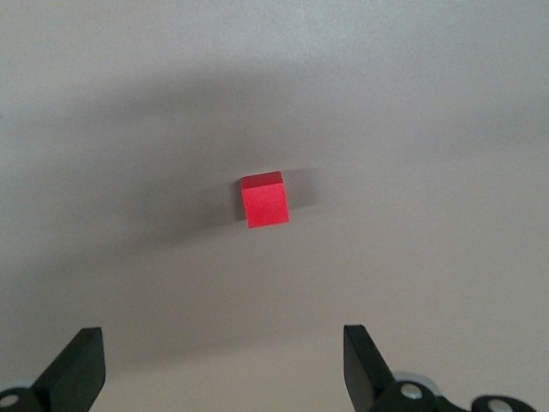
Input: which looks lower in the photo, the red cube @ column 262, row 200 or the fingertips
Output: The fingertips.
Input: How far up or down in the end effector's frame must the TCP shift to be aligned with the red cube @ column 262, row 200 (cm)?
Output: Up by 2.7 centimetres.
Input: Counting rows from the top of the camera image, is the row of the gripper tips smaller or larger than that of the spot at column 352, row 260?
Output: Larger.
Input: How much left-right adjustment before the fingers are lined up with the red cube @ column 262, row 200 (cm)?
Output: Right by 2.1 centimetres.
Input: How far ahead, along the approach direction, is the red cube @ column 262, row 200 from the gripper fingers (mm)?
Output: 176 millimetres.
